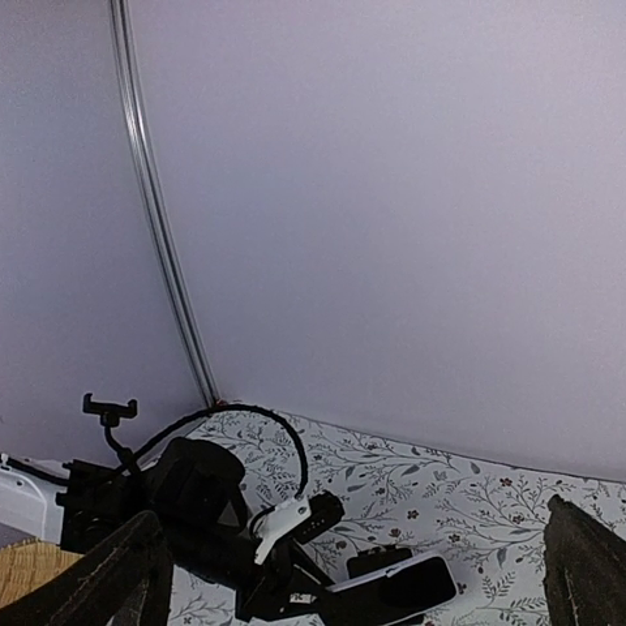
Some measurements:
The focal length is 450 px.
Operator: How distant is the phone at (403,590) from the gripper fingertips in cm?
Robot: 38.8 cm
